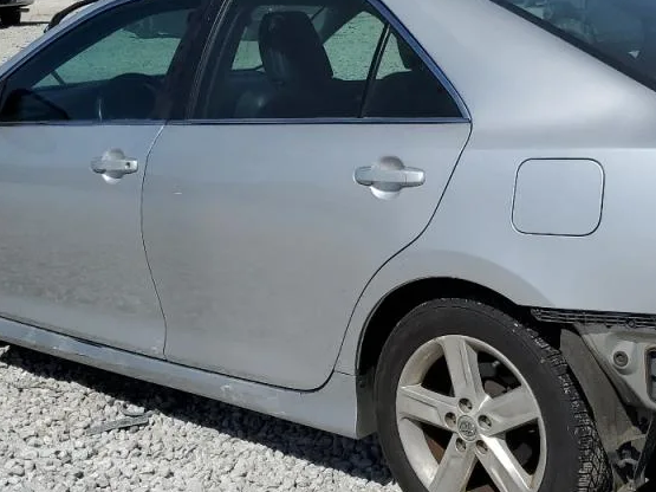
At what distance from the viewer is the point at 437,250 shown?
3284mm

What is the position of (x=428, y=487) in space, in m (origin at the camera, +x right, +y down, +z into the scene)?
(0.29, 0.70, 3.56)

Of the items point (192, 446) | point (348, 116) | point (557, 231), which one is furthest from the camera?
point (192, 446)

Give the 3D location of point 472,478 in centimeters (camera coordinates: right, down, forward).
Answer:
(41, 66, 351)

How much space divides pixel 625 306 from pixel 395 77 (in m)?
1.04

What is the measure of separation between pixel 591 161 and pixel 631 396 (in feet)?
1.95

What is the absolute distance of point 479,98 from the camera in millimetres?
3340

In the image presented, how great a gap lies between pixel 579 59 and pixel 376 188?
2.16 ft

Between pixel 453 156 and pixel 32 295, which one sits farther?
pixel 32 295

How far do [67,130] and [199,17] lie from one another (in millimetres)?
665

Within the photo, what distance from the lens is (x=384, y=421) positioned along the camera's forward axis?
3621 millimetres

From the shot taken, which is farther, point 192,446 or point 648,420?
point 192,446

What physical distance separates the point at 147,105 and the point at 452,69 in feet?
4.15

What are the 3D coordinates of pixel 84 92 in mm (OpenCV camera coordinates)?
(-873, -552, 4616)

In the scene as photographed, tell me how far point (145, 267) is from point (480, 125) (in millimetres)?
1387

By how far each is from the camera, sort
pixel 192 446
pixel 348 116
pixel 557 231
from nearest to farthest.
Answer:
pixel 557 231 → pixel 348 116 → pixel 192 446

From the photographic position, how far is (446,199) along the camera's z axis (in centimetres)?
329

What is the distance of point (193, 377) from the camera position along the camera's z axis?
4.13 m

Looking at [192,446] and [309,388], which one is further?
[192,446]

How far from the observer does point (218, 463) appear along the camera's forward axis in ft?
14.2

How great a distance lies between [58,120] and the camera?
15.2 ft

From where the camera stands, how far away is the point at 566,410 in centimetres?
313

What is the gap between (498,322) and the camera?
10.5ft
